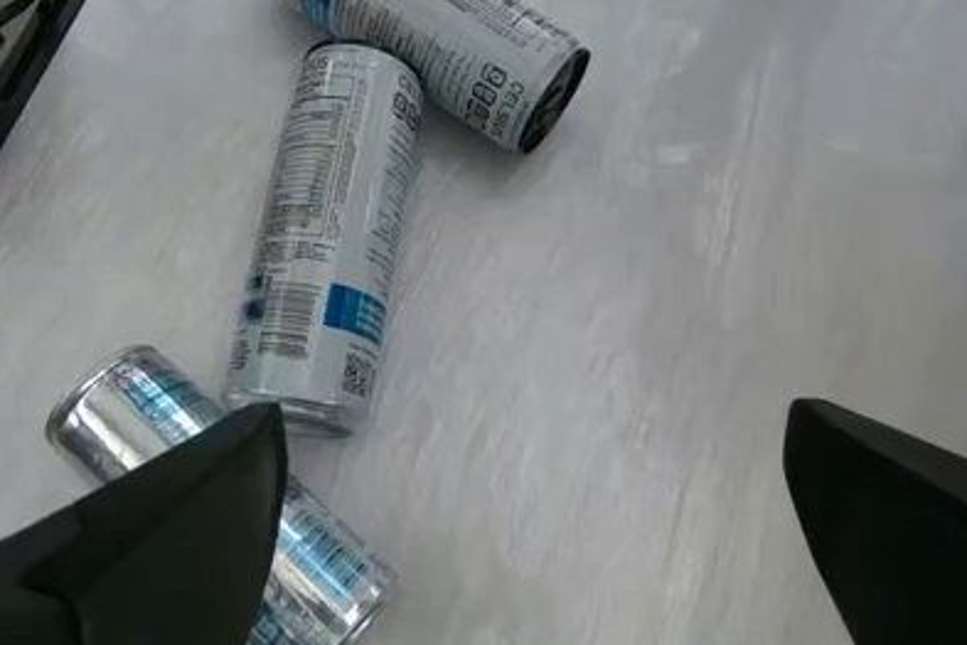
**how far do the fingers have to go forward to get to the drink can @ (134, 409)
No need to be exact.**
168 millimetres.

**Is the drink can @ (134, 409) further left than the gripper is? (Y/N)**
Y.

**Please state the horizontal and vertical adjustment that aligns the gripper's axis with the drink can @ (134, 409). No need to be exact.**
Left 130 millimetres, down 79 millimetres.

